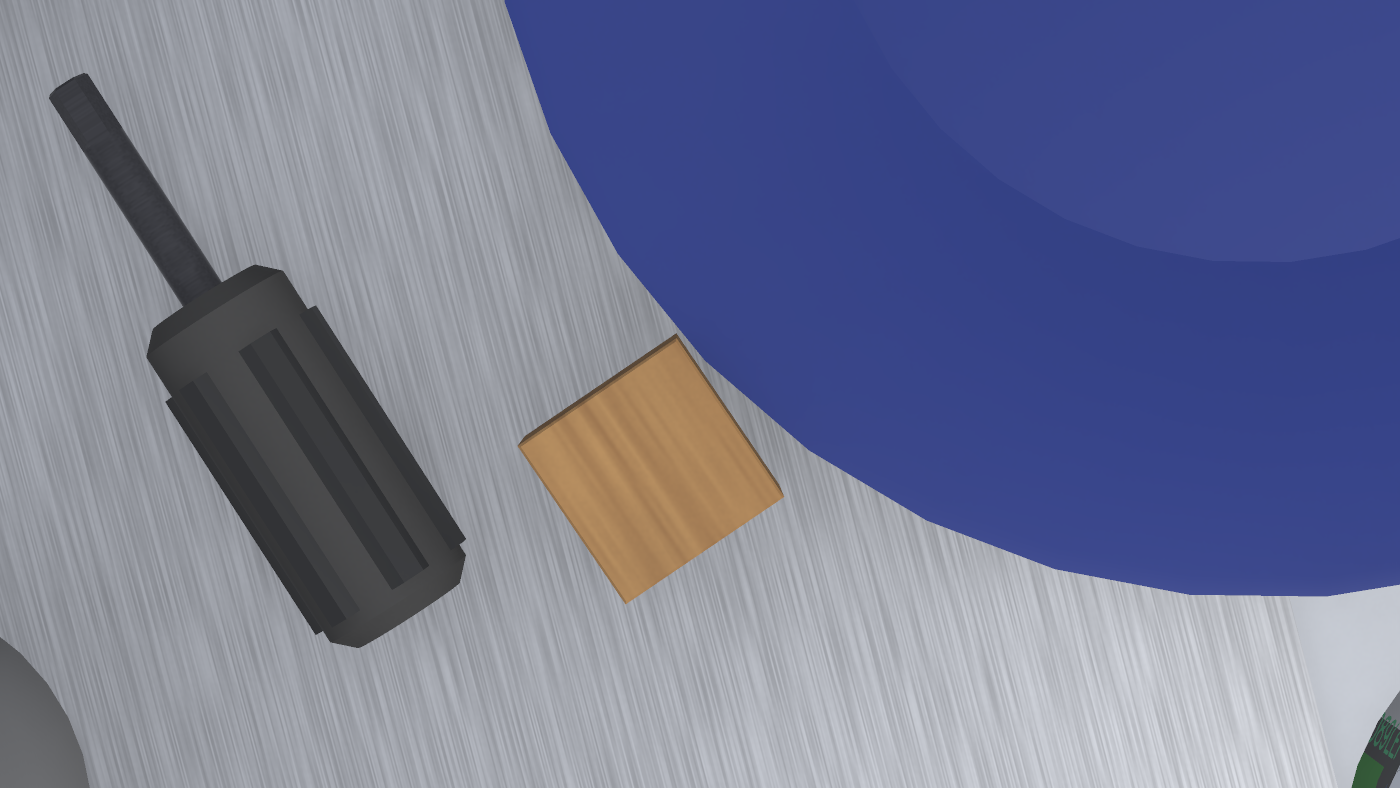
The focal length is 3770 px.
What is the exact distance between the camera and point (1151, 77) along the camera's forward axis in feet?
1.878

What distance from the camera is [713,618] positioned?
579 mm

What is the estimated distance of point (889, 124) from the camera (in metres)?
0.570

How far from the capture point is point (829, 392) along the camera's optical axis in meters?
0.562

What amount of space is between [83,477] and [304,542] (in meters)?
0.044

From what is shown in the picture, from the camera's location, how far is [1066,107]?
572 mm

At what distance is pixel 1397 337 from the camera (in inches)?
22.42

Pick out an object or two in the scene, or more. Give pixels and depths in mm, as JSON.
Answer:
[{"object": "screwdriver", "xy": [281, 416], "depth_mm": 552}]

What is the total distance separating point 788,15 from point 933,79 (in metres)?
0.024

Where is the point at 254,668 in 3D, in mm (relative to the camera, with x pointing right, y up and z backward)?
(-68, -42, -579)

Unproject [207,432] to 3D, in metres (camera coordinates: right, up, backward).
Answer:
(-0.072, -0.006, -0.555)

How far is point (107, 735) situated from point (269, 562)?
1.60 inches

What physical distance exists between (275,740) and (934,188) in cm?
13.2

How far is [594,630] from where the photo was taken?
1.901ft

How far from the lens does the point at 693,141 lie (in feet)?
1.847
